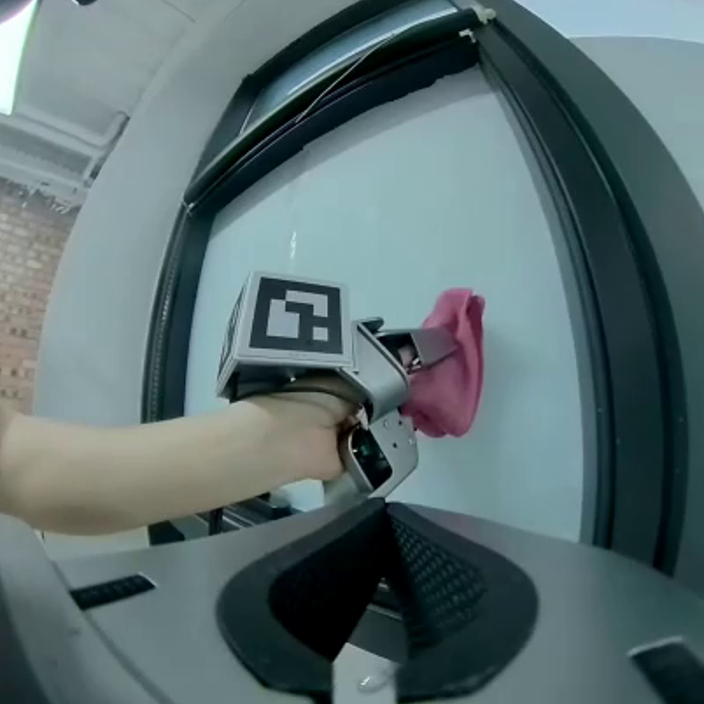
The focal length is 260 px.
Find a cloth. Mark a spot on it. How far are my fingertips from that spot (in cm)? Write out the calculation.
Where the fingertips would meet: at (370, 492), depth ≈ 10.7 cm
Cloth: at (452, 387), depth ≈ 23.8 cm
Ahead = object depth − fingertip depth = 23.8 − 10.7 = 13.1 cm
Right of the fingertips ≈ 6.7 cm
Down from the fingertips ≈ -3.5 cm
Total distance = √(ahead² + right² + down²) = √(13.1² + 6.7² + (-3.5)²) = 15.1 cm
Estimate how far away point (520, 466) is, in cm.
24.0
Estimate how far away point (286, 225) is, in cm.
47.2
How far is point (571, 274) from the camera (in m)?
0.200
